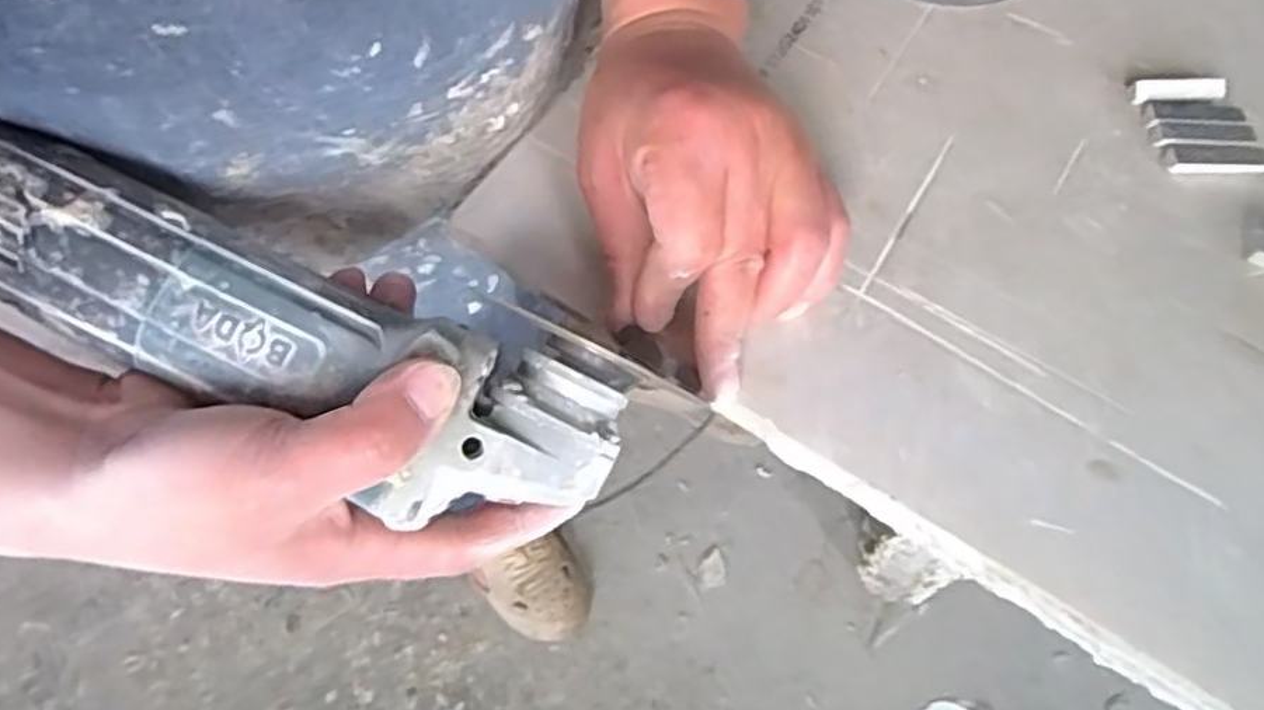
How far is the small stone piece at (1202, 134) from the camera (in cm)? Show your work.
Edge pixels: (1147, 130), (1255, 134)
Actual span ≈ 4.5 cm
Span in the image = √((1255 - 1147)² + (134 - 130)²) = 108 px
Focal length ≈ 870 px
Distance from the camera = focal length · actual span / span in the image = 870 · 4.5 / 108 = 36.2 cm
